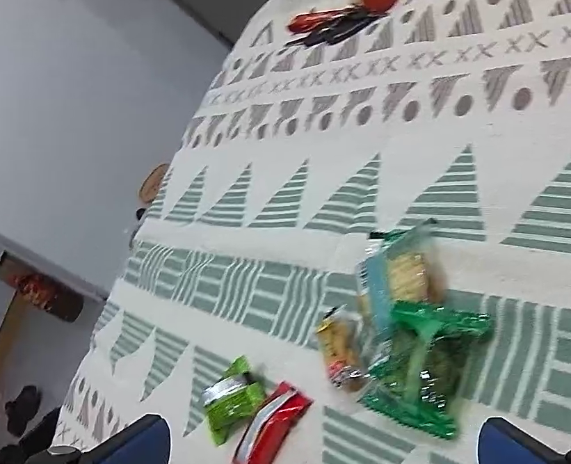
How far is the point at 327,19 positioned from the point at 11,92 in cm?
113.0

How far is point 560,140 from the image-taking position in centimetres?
26.0

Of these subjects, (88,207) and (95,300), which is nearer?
(88,207)

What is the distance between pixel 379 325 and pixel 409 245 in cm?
4.9

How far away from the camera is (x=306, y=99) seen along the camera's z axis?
1.615ft

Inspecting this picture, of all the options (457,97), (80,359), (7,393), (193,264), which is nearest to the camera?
(457,97)

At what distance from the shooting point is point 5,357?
231.1 cm

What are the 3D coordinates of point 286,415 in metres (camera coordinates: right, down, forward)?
(0.000, 0.111, 0.304)

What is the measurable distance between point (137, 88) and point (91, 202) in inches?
15.03

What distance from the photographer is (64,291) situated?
1801 mm

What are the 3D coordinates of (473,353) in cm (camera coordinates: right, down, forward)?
(9.2, 5.8, 23.7)

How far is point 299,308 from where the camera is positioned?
14.04 inches

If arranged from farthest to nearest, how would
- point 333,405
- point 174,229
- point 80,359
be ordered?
1. point 80,359
2. point 174,229
3. point 333,405

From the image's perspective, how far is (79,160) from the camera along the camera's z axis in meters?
1.440

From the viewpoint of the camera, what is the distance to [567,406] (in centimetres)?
19.0

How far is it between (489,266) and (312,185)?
187 millimetres

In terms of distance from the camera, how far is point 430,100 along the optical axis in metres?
0.363

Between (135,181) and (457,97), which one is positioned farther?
(135,181)

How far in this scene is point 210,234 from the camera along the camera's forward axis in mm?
492

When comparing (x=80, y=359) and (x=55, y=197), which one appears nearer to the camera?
(x=55, y=197)

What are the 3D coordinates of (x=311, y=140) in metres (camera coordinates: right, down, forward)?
(0.022, -0.080, 0.448)

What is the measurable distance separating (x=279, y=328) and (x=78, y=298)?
1.674 meters

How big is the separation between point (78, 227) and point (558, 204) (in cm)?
142.2
